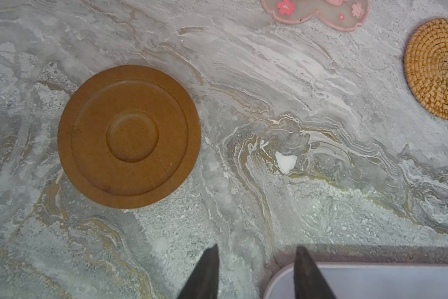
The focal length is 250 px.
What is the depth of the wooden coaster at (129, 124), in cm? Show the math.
Real size ~ 10.9 cm
Edges: (59, 127), (199, 146)
Size in pixels = sqrt((199 - 59)**2 + (146 - 127)**2) = 141 px
Distance = focal length * real size / size in pixels = 250 * 10.9 / 141 = 19.3 cm
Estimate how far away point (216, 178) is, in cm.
22.4
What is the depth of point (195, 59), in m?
0.233
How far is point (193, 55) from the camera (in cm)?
23.3
